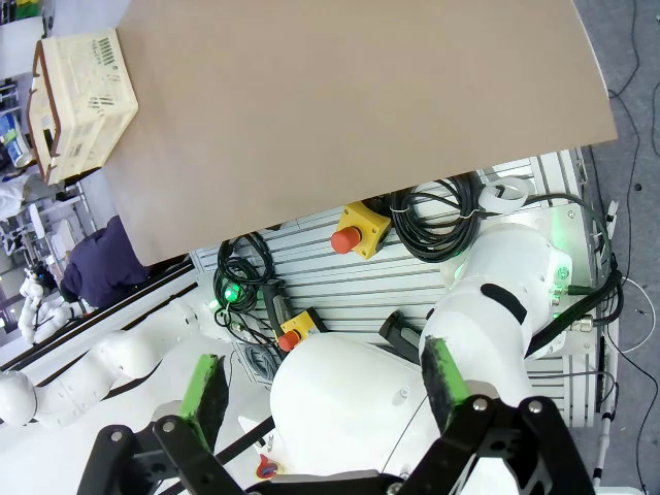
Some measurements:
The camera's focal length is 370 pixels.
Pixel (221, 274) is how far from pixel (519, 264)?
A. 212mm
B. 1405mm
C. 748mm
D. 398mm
C.
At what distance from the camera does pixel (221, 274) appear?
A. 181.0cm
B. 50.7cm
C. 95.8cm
C.
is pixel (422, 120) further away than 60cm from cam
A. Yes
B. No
B.
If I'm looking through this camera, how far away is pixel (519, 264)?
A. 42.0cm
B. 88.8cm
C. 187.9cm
A.
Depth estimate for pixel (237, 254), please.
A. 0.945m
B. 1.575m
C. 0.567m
A.
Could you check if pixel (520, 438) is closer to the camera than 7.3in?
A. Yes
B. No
A.
